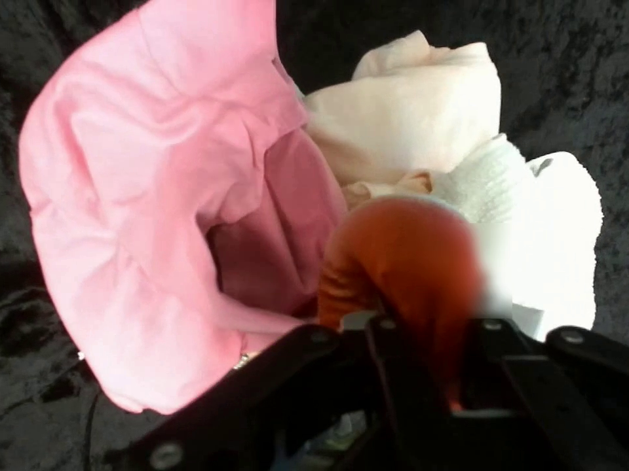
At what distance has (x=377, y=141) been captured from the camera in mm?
282

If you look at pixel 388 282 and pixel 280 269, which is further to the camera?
pixel 280 269

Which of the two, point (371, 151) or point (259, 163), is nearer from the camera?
point (259, 163)

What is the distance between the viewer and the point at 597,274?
42.5 cm

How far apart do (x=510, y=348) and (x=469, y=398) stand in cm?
2.4

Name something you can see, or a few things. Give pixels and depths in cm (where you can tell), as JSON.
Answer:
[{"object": "pink cloth", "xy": [153, 184], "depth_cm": 26.2}, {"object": "white fluffy cloth", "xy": [558, 243]}, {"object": "peach cloth", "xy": [407, 124], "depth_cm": 28.9}]

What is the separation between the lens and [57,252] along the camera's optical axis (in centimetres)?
29.6

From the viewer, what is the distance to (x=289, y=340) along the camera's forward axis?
0.118 metres

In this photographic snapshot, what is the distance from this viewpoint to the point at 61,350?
0.344m

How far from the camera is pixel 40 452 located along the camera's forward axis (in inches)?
14.29

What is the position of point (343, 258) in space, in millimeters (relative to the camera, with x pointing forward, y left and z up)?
(146, -9, -7)

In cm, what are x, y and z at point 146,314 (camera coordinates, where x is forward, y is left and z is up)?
(30.0, 10.4, -4.9)

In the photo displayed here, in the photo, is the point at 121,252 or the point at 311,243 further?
the point at 121,252

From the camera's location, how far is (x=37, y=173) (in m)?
0.281

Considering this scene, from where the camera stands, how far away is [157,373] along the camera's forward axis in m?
0.317

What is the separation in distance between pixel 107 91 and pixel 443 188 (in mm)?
189

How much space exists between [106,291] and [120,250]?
27 mm

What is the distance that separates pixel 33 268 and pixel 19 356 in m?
0.065
